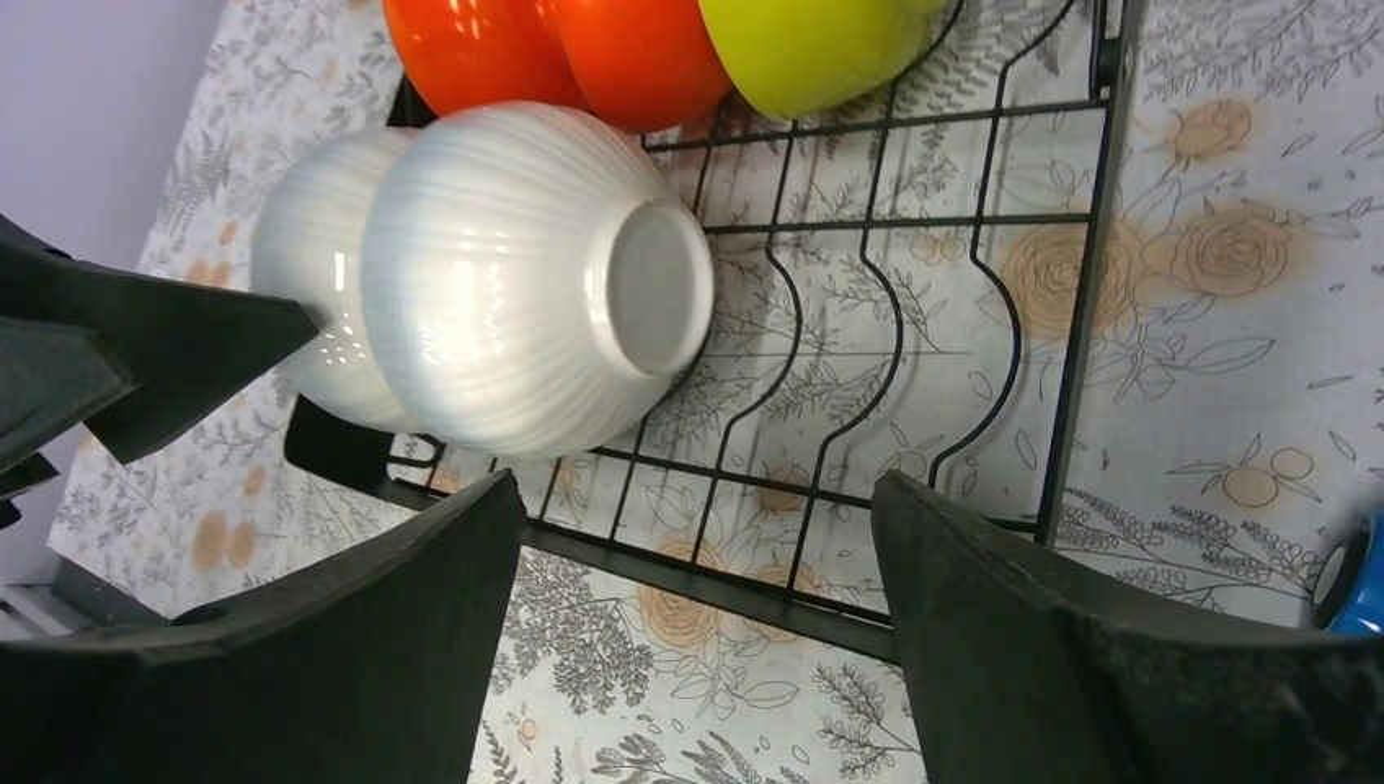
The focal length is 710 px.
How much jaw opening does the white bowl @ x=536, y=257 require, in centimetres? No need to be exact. 10 cm
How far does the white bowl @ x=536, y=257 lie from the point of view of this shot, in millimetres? 188 mm
